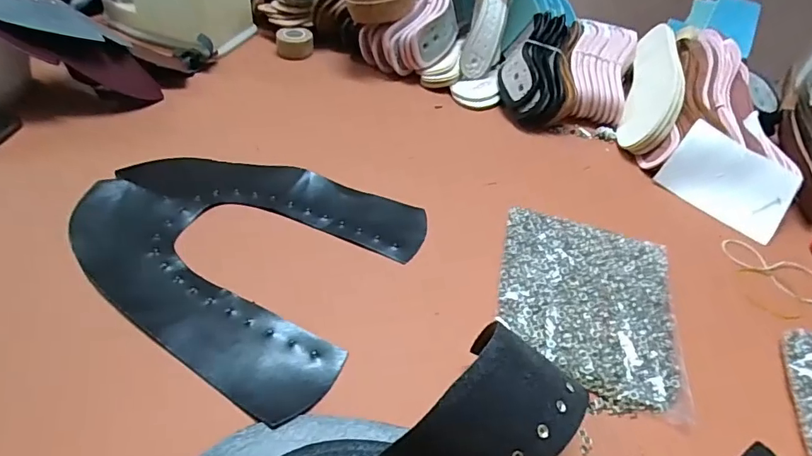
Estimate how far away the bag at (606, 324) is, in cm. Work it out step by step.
Endpoints: (592, 226), (592, 412)
Actual size ≈ 15.5 cm
Size in the image = 412 − 226 = 186 px
Focal length ≈ 480 px
Depth = focal length × actual size / size in the image = 480 × 15.5 / 186 = 40.0 cm
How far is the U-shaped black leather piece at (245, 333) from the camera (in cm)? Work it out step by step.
Endpoints: (78, 200), (342, 368)
Actual size ≈ 26.9 cm
Size in the image = √((342 − 78)² + (368 − 200)²) = 313 px
Depth = focal length × actual size / size in the image = 480 × 26.9 / 313 = 41.3 cm
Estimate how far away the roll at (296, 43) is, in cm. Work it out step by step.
Endpoints: (275, 43), (313, 43)
Actual size ≈ 5.3 cm
Size in the image = 313 − 275 = 38 px
Depth = focal length × actual size / size in the image = 480 × 5.3 / 38 = 66.9 cm
